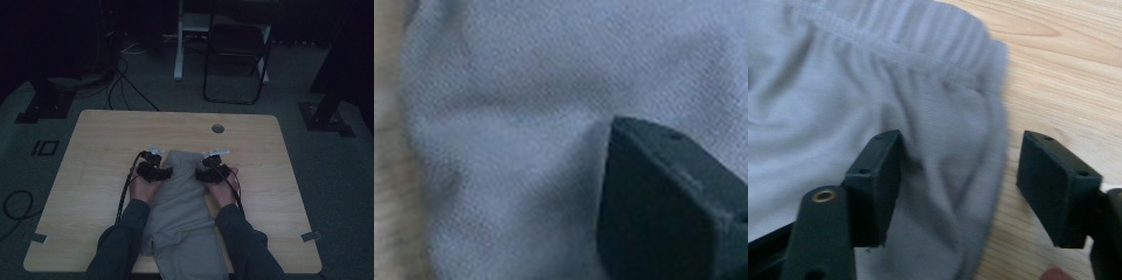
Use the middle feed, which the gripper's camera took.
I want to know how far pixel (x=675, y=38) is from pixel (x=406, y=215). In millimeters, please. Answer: Around 62 mm.
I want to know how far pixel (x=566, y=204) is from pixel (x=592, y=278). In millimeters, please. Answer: Around 12 mm.
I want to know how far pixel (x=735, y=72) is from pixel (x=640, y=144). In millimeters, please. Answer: Around 44 mm.
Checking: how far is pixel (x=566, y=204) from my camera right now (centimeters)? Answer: The depth is 10.2 cm.
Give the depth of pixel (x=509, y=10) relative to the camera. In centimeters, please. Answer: I'd estimate 11.6 cm.
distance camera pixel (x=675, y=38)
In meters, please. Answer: About 0.127 m from the camera.
